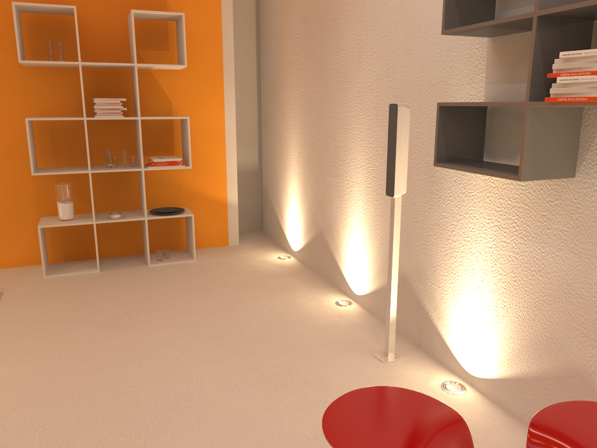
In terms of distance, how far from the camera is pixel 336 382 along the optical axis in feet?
8.22

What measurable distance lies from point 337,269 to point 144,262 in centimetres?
173

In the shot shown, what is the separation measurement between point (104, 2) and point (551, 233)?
3762 millimetres

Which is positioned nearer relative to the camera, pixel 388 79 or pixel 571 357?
pixel 571 357

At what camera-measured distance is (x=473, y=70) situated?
2281 mm

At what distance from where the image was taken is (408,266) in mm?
2888

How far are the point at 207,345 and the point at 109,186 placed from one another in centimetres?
213

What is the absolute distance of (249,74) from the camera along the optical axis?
17.0 ft

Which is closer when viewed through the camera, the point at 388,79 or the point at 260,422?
the point at 260,422

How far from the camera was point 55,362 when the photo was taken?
270cm

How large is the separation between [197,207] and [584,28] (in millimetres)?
3597

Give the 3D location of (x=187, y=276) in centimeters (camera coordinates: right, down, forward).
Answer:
(-87, 41, 404)

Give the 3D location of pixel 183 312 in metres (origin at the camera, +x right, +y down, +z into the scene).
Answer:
(-0.74, 0.57, 3.35)

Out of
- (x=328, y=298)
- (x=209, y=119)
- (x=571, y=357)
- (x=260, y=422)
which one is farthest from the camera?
(x=209, y=119)

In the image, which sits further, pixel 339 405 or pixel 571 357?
pixel 571 357

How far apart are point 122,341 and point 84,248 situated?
179 centimetres

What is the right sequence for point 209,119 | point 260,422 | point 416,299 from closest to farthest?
point 260,422, point 416,299, point 209,119

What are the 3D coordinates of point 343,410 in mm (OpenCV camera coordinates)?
(131, 538, 1494)

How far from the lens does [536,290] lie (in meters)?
2.06

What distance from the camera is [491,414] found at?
2.25 metres

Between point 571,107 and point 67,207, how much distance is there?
3.59 meters

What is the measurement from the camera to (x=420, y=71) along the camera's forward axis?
2644 millimetres

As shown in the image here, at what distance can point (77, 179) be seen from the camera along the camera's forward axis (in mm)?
4314
